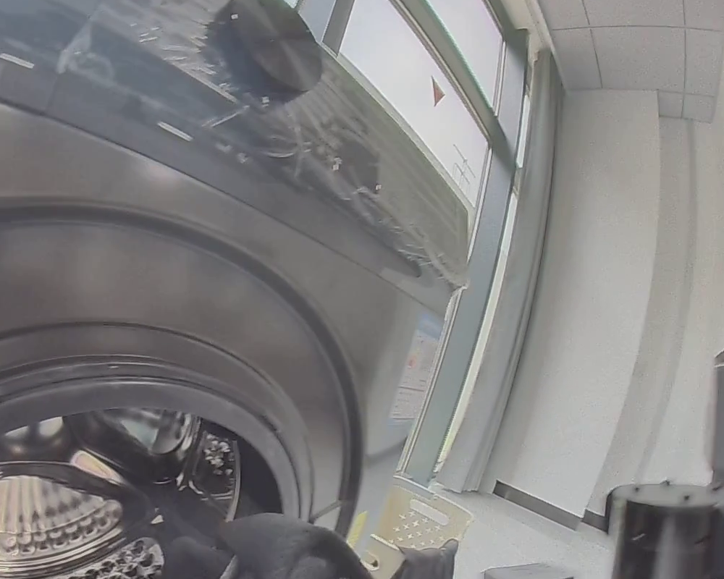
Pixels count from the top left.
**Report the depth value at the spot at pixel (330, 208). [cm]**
23.0 centimetres

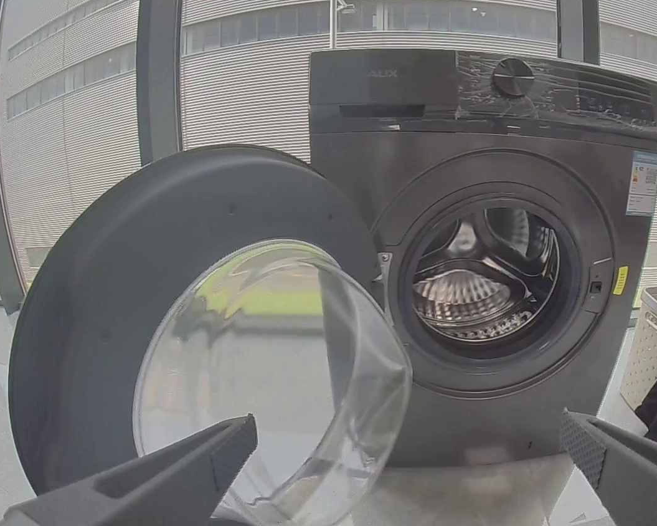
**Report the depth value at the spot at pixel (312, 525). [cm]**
24.8 centimetres

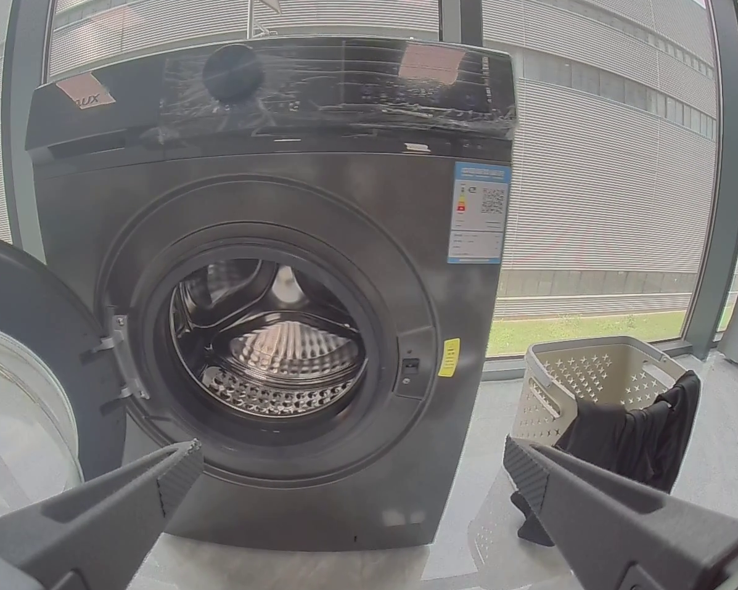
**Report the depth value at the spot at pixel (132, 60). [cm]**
24.6 centimetres

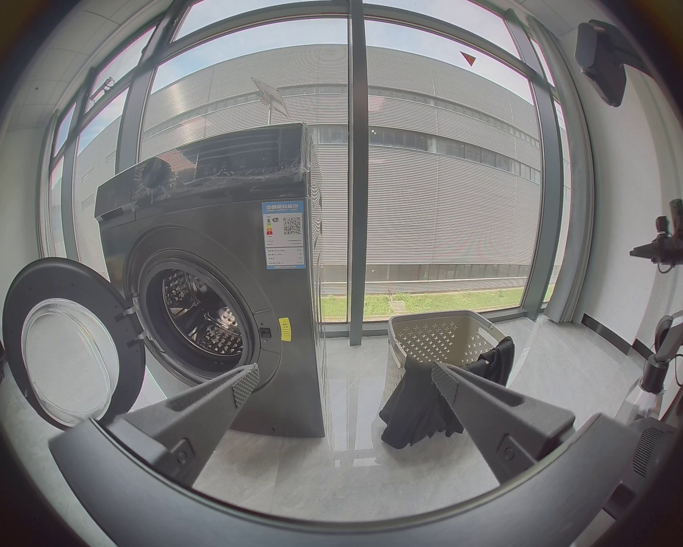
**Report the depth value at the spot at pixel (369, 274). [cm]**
103.0 centimetres

